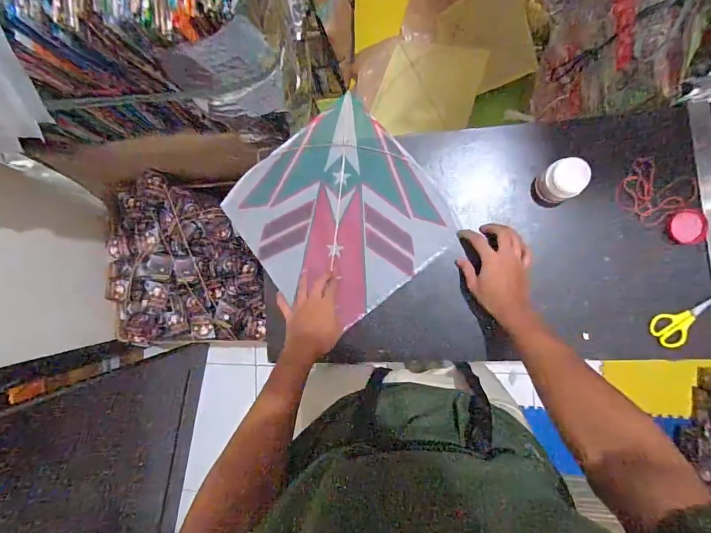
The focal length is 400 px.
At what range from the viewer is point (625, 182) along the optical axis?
65.1 cm

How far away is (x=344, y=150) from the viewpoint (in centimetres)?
70.3

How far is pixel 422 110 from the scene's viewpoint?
5.078 ft

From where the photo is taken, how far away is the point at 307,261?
72.0 centimetres

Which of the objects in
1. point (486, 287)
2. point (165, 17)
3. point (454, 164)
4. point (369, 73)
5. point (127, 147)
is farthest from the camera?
point (369, 73)

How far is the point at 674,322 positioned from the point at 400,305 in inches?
16.91

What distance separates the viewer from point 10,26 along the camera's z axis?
1.396 feet

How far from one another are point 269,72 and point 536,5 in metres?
0.912

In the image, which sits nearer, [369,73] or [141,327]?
[141,327]

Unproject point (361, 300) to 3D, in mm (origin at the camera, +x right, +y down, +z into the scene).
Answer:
(10, 61, 710)

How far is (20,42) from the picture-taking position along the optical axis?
44.6 centimetres

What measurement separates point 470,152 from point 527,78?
2.306 ft

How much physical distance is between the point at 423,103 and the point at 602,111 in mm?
812

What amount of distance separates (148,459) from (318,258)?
3.718 ft

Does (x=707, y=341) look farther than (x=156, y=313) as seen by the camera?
No

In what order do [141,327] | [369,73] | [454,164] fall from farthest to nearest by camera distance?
[369,73] > [141,327] > [454,164]

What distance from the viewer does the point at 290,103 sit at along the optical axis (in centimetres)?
70.0

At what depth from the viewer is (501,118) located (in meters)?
1.276

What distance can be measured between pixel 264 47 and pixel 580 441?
1.957ft

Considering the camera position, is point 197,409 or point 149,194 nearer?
point 149,194

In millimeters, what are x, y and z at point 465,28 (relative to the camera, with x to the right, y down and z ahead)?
(392, -854, 1419)

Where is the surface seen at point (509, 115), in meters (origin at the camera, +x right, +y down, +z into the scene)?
(0.489, -0.483, 1.263)

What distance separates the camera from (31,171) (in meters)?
0.738
